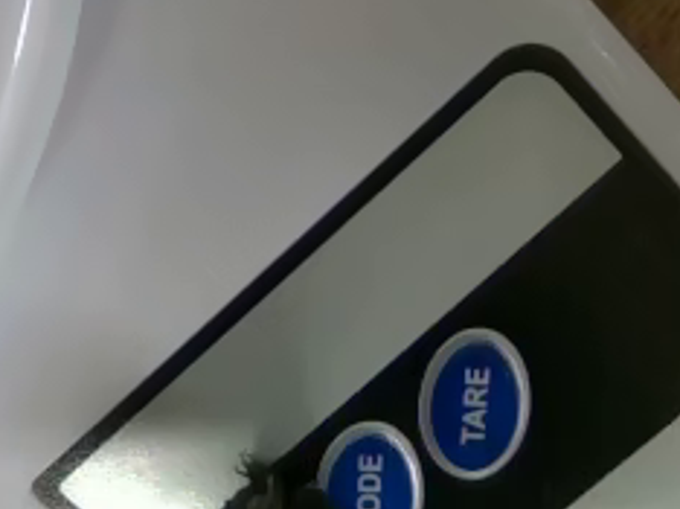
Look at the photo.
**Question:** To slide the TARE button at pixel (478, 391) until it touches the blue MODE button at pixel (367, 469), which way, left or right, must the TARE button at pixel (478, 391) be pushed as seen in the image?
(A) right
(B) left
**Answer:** (B) left

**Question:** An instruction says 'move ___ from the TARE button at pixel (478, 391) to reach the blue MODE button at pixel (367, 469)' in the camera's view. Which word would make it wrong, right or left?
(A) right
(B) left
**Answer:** (A) right

